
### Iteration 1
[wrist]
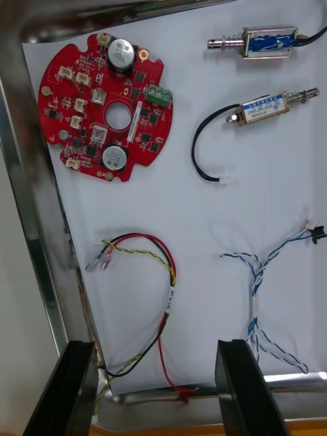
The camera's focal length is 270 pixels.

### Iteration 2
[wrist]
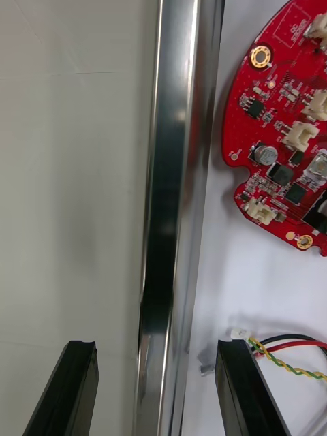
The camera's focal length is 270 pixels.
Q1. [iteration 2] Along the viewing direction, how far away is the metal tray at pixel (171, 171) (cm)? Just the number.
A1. 8.0

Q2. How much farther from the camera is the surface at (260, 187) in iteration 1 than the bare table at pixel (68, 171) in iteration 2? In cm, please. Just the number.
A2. 8.6

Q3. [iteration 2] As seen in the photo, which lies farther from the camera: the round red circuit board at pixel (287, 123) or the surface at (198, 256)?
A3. surface at (198, 256)

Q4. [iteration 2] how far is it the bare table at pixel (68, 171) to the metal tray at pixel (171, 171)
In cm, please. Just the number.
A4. 5.3

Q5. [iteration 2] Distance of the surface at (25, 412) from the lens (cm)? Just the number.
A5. 16.1

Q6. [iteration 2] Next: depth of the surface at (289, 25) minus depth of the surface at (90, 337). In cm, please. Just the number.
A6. -5.8

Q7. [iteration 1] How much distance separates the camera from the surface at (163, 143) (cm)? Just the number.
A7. 19.3

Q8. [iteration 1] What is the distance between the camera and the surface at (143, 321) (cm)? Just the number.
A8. 23.2

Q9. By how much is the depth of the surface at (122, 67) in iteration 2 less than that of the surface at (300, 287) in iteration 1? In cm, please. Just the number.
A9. 11.9

